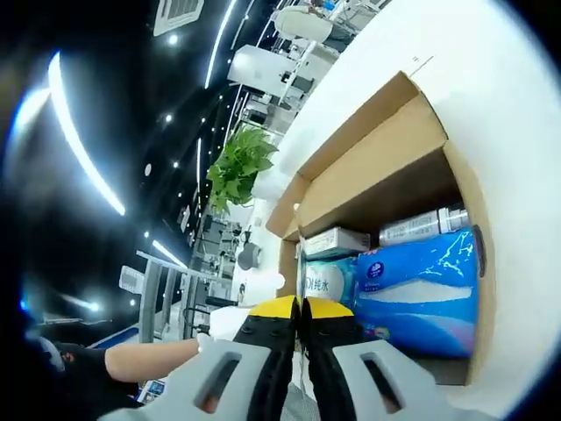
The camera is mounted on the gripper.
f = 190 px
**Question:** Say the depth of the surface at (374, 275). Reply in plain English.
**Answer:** The distance from the camera to the surface at (374, 275) is 161 millimeters.

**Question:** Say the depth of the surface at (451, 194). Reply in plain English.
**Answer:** The distance from the camera to the surface at (451, 194) is 124 millimeters.

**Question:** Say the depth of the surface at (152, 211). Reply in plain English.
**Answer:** The distance from the camera to the surface at (152, 211) is 2833 millimeters.

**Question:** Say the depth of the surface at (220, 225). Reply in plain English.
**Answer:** The distance from the camera to the surface at (220, 225) is 5492 millimeters.

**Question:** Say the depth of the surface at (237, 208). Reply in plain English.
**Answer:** The distance from the camera to the surface at (237, 208) is 1401 millimeters.

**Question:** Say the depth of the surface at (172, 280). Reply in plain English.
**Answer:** The distance from the camera to the surface at (172, 280) is 2654 millimeters.

